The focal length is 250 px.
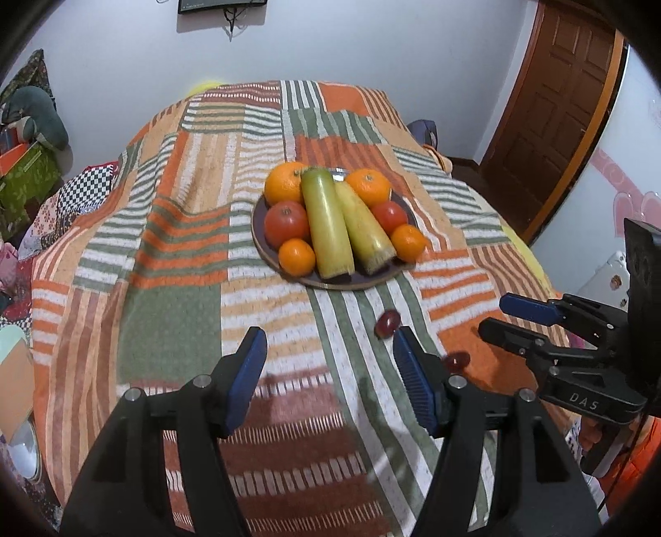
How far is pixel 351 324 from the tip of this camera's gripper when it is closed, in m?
0.090

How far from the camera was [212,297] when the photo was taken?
22.0cm

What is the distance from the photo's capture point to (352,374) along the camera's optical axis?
0.188 metres

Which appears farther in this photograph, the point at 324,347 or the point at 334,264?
the point at 334,264

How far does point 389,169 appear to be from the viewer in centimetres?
41.3

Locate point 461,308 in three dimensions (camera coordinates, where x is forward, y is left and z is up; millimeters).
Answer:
(241, -137, -45)

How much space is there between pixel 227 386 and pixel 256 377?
0.079ft

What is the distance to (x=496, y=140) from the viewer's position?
5.248ft

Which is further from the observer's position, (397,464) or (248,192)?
(248,192)

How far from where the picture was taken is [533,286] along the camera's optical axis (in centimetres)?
28.1

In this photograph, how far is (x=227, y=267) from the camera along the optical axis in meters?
0.240

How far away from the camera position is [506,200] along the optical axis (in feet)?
5.535

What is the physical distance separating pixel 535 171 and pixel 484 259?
182.9 centimetres

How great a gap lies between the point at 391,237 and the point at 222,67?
1.222 meters

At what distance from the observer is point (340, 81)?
1106 millimetres

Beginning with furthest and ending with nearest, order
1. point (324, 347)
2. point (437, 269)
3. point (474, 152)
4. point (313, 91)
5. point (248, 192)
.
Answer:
point (474, 152), point (313, 91), point (248, 192), point (437, 269), point (324, 347)

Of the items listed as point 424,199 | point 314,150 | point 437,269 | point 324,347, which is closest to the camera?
point 324,347

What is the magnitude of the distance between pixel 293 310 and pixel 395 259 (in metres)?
0.118

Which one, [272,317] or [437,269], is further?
[437,269]

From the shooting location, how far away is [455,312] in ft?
0.778

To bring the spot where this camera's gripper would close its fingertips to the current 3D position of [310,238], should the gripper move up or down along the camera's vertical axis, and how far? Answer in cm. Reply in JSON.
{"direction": "up", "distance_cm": 6.2}

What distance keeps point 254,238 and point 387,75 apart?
1438 mm

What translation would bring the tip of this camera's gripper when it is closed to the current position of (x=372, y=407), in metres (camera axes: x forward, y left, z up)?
(0.040, -0.031, -0.073)

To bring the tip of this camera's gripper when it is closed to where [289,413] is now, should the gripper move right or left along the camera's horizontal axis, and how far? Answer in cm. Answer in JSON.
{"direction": "left", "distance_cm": 3.0}

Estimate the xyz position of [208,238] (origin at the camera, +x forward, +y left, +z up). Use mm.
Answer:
(262, 138, 31)

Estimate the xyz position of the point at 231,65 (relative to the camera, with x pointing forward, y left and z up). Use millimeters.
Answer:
(848, 468, 946)

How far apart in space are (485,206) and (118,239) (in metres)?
0.608
